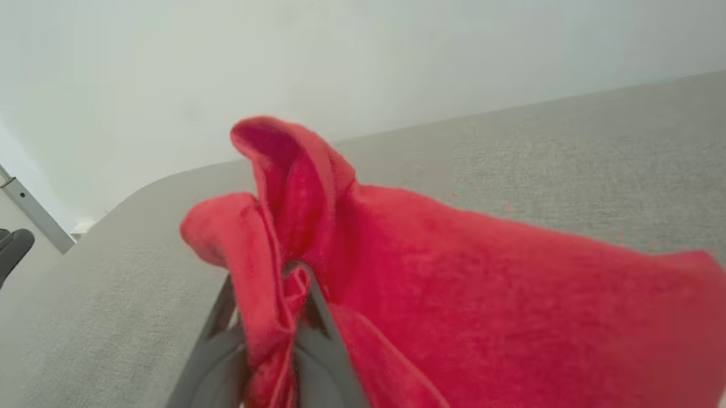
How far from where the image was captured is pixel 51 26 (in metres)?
0.704

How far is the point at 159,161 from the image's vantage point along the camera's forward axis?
0.831m

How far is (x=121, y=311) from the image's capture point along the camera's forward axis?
0.331 metres

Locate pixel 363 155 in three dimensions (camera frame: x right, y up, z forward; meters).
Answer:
(-0.001, 0.045, 0.416)

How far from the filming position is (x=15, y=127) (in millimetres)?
934

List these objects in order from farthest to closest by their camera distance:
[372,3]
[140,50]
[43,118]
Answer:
1. [43,118]
2. [140,50]
3. [372,3]

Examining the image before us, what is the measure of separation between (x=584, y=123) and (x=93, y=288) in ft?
1.468

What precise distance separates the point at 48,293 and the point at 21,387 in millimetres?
143

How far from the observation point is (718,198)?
24.6 centimetres

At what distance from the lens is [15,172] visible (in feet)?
3.238

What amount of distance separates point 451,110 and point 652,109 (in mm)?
267

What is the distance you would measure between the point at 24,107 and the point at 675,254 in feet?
3.800

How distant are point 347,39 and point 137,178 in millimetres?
590

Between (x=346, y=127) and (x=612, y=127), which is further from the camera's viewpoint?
(x=346, y=127)

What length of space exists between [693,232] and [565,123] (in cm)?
14.6

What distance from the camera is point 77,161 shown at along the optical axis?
92.7 cm

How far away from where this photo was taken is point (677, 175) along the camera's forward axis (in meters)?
0.270

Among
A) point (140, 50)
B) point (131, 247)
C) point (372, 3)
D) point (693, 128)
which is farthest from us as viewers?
point (140, 50)

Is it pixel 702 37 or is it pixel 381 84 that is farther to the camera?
pixel 381 84

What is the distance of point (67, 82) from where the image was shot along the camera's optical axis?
2.554 ft

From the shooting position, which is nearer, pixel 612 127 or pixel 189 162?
pixel 612 127

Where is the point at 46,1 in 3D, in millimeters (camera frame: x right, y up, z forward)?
(-548, 360, 674)

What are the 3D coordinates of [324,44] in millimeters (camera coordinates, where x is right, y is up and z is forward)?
(-53, 211, 582)
